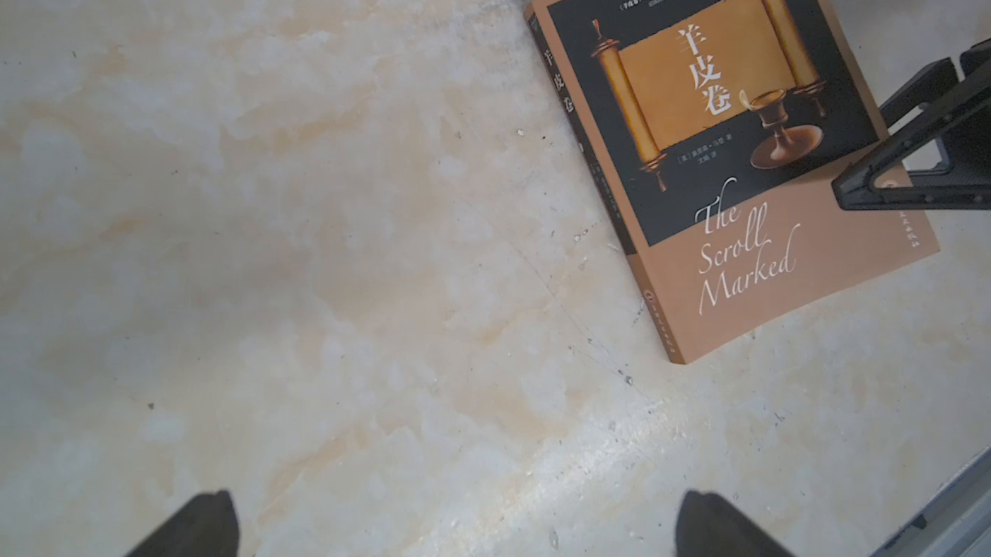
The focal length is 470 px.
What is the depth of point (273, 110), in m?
0.229
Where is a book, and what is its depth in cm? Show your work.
Location: (716, 99)
Opposite edges: (596, 182), (857, 66)
Span in pixels = √((857 − 596)² + (182 − 66)²) = 286 px
Physical span ≈ 15.0 cm
Depth = focal length × physical span ÷ span in pixels = 470 × 15.0 ÷ 286 = 24.7 cm
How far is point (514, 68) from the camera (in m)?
0.264
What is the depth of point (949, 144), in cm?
22.7
